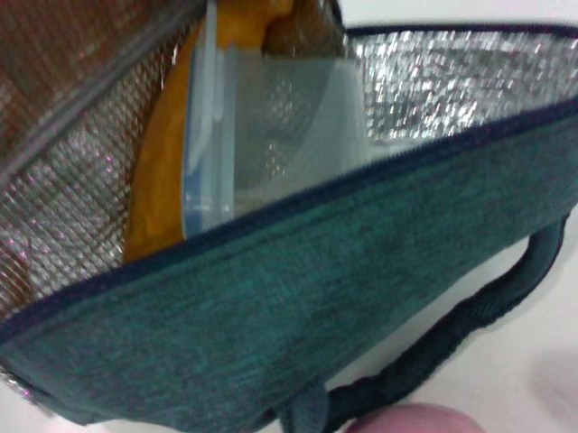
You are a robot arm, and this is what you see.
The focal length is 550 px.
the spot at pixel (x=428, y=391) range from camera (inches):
11
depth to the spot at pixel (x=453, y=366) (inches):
11
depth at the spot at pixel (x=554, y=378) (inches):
10
